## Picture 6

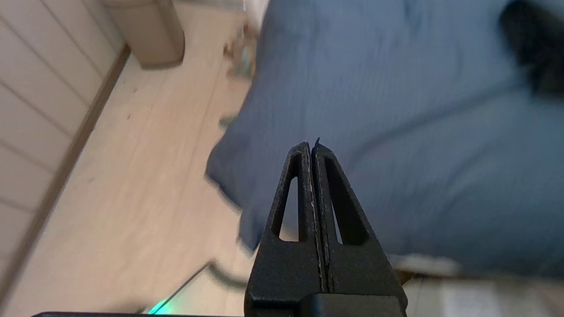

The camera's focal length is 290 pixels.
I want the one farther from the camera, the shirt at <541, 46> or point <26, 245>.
Farther: point <26, 245>
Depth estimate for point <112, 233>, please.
Its depth is about 96.2 cm.
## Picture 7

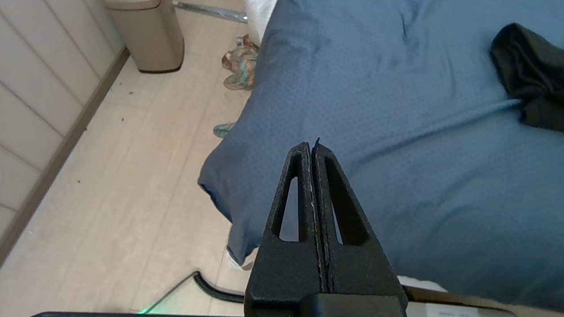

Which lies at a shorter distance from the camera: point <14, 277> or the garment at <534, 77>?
I'd say the garment at <534, 77>.
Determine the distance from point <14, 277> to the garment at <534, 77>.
Somewhere around 132.6 cm.
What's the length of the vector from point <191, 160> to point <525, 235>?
That's roughly 94.5 cm.
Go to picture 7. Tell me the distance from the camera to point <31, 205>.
96.2 cm.
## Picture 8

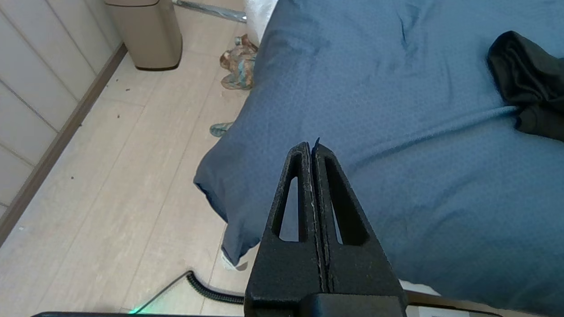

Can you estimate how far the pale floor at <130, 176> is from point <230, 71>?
~55.9 cm
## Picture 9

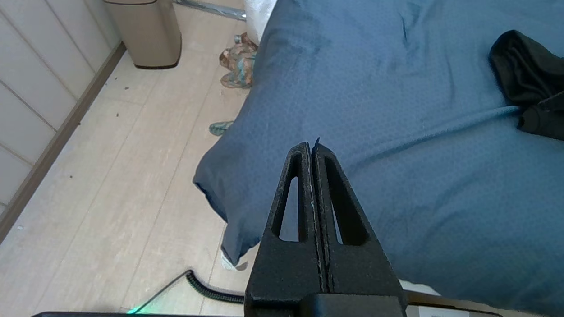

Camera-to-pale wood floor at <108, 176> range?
Depth: 100.1 cm.
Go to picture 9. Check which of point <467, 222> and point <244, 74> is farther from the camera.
Probably point <244, 74>.
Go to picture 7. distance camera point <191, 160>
105.4 cm or so.
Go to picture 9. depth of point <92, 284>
About 86.1 cm.
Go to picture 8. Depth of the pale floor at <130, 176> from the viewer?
Approximately 101.0 cm.
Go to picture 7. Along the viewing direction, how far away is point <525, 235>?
Its depth is about 34.9 cm.
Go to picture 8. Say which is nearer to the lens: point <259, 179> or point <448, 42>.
Point <259, 179>, by the look of it.
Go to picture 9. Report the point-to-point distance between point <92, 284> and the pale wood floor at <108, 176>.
Estimated: 34.3 cm.
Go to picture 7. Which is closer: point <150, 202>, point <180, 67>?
Point <150, 202> is the nearer one.
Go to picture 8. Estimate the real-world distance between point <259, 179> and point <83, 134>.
My estimate is 98.8 cm.
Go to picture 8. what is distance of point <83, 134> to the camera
About 106.5 cm.
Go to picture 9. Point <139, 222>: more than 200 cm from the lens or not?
nope
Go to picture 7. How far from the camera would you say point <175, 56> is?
About 115.0 cm from the camera.
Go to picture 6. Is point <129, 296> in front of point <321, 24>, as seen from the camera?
nope
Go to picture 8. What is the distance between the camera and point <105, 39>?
I'd say 109.4 cm.
